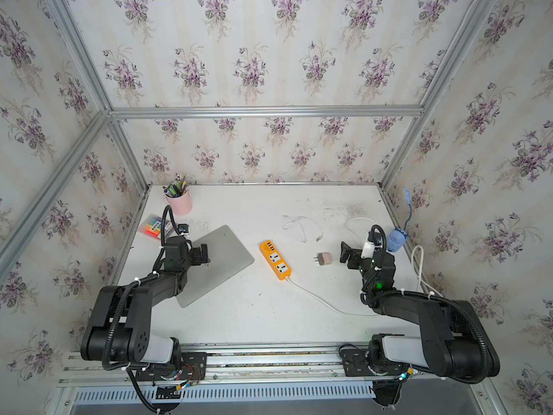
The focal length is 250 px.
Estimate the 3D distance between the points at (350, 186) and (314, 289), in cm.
59.2
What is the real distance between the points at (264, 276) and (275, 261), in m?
0.071
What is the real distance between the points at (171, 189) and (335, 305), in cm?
75.3
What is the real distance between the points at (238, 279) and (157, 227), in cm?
41.0
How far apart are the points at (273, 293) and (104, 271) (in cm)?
63.4
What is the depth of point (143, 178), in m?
1.192
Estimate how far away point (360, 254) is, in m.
0.807
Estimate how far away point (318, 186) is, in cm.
125.3
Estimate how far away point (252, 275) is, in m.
0.927
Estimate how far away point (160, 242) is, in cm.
70.7
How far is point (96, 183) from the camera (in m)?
0.907
